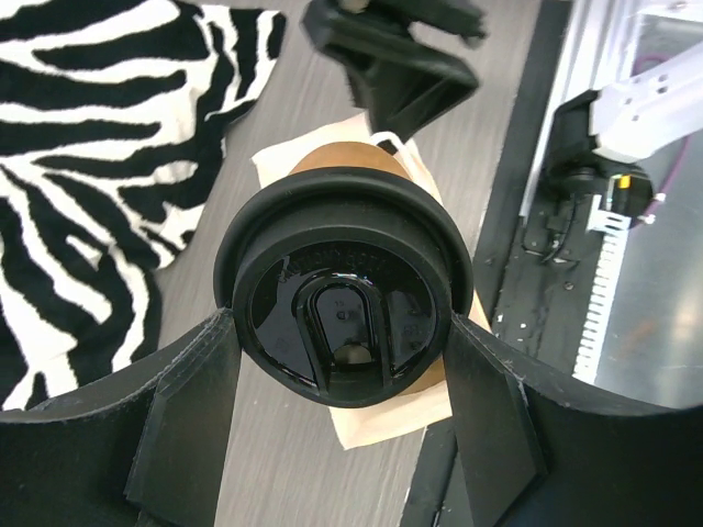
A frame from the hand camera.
Q1. Would you say the spot at (170, 352) or the spot at (342, 287) is farther from the camera?
A1. the spot at (342, 287)

Q2. Checking: how far is the spot at (26, 179) from my camera right now?
A2. 45.0 centimetres

Q3. distance from camera to the spot at (636, 389)?
A3. 49.7 centimetres

Q4. depth of the spot at (225, 497)
A4. 54.1 centimetres

Q5. More than 30 centimetres between the camera and the spot at (479, 240)?
A5. yes

Q6. Can you tell how far the spot at (647, 309) is from the camera?
A6. 50.9 centimetres

Q7. Please give distance of the spot at (647, 309) from the spot at (636, 389).
A7. 9.5 centimetres

